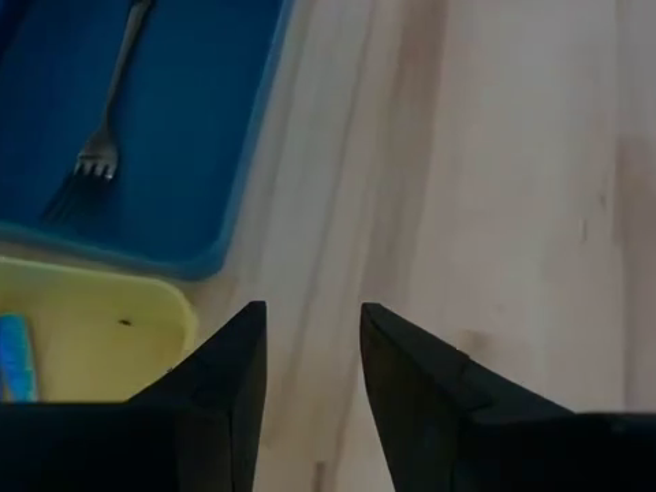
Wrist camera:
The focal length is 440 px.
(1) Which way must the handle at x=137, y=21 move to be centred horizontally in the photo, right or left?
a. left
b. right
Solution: b
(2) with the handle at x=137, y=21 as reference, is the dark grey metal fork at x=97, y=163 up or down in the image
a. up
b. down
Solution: b
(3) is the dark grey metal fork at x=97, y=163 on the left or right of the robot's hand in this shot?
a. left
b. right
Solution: a
